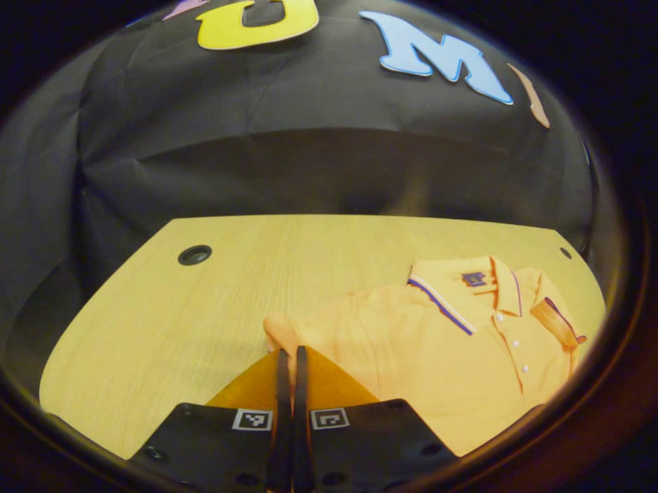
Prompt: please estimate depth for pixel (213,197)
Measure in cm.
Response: 41.2 centimetres.

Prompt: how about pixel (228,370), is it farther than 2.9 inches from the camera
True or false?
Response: True.

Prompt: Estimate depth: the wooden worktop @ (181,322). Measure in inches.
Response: 7.1 inches.

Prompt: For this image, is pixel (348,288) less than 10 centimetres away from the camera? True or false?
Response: False.

